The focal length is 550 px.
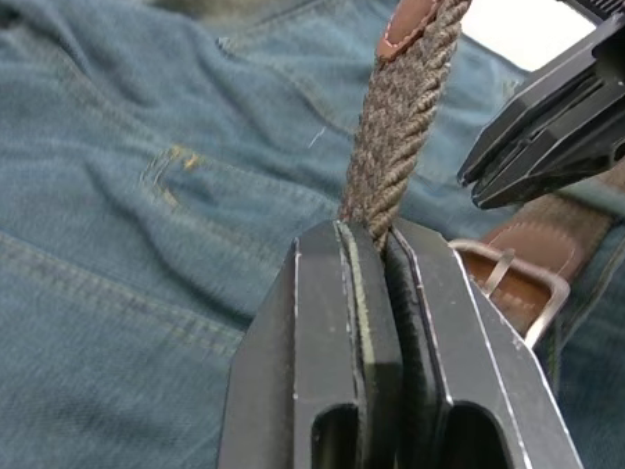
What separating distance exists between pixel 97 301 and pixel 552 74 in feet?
0.56

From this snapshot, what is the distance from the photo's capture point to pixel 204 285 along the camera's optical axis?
7.80 inches

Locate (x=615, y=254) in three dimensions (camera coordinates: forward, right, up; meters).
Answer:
(0.211, 0.119, -0.008)

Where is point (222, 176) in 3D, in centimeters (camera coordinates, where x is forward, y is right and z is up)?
(24.4, -4.0, 2.6)

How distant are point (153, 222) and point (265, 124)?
92mm

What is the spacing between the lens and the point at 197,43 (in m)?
0.32

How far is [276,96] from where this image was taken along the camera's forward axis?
300 millimetres

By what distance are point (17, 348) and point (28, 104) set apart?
0.14 m

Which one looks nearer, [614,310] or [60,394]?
[60,394]

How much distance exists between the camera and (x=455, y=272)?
0.07 m

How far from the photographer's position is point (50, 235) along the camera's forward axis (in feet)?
0.69

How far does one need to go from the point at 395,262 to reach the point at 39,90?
25.0 centimetres

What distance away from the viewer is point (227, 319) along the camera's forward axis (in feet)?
0.62

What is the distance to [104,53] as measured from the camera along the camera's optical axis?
0.29 metres

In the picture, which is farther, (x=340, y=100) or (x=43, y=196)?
(x=340, y=100)

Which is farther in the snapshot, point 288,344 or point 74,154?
point 74,154

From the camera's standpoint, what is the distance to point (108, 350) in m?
0.18

